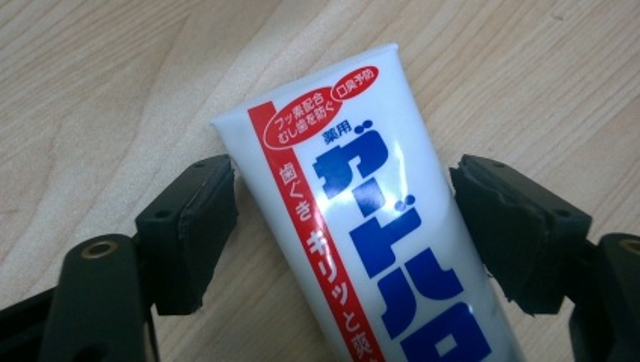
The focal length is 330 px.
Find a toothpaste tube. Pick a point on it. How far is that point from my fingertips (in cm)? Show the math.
Where the fingertips would meet: at (348, 202), depth ≈ 11.4 cm
Toothpaste tube: at (328, 142), depth ≈ 8.6 cm
Ahead = object depth - fingertip depth = 8.6 - 11.4 = -2.8 cm
Right of the fingertips ≈ -0.7 cm
Down from the fingertips ≈ -1.8 cm
Straight-line distance = √(ahead² + right² + down²) = √((-2.8)² + (-0.7)² + (-1.8)²) = 3.4 cm
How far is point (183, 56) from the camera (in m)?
0.110
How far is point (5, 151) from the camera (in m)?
0.103
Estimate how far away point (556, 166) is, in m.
0.111
